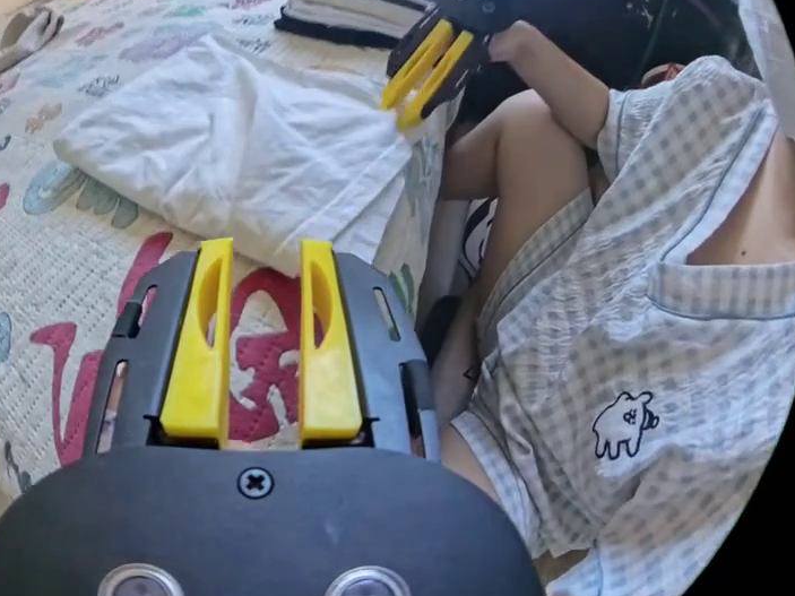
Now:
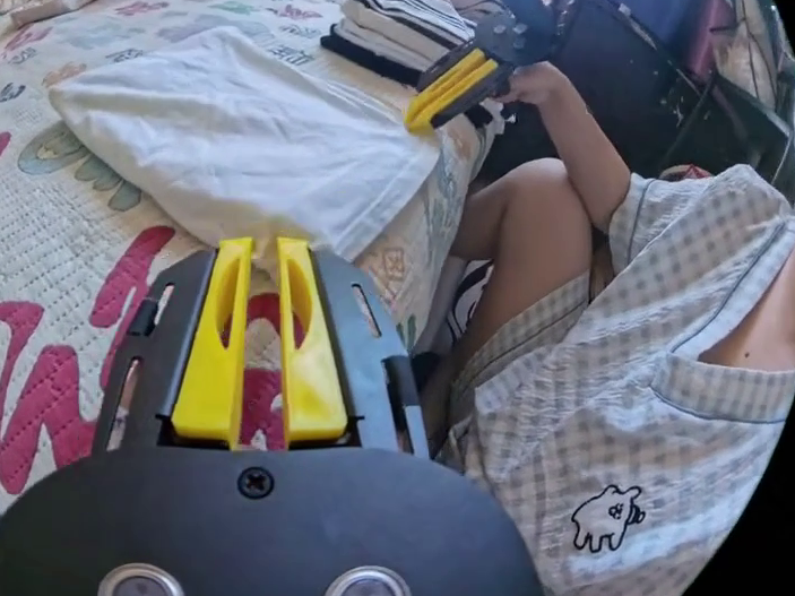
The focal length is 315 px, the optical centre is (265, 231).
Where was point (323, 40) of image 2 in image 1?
[277, 23]
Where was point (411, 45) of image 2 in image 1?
[359, 9]
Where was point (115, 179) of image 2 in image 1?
[113, 200]
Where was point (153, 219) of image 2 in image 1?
[153, 228]
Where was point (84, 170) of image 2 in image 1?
[82, 199]
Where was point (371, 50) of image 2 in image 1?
[323, 23]
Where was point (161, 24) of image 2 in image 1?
[121, 45]
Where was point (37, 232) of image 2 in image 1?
[55, 262]
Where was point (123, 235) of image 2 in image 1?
[129, 247]
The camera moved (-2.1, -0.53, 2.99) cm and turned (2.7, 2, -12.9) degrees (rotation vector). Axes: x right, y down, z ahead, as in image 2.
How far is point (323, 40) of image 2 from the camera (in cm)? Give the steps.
Match in image 1: (277, 23)
Lens distortion: too large to triangulate
Depth by eye: about 54.9 cm
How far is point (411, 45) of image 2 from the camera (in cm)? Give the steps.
Match in image 1: (359, 9)
Lens distortion: too large to triangulate
Depth by eye: about 46.0 cm
